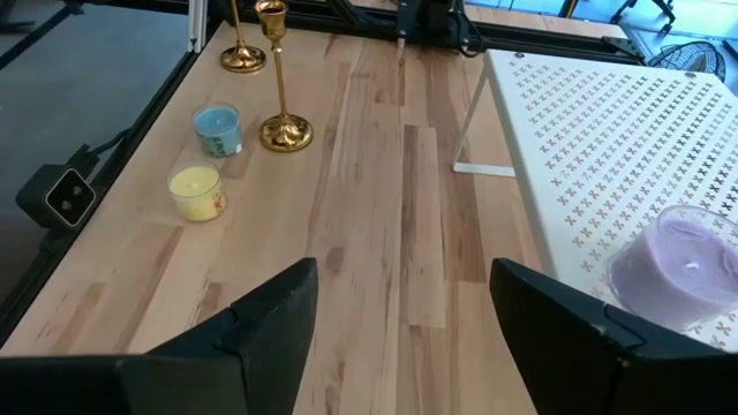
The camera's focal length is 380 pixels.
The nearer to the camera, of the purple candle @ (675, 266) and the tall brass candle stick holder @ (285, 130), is the purple candle.
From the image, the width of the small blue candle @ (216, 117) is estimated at 0.045m.
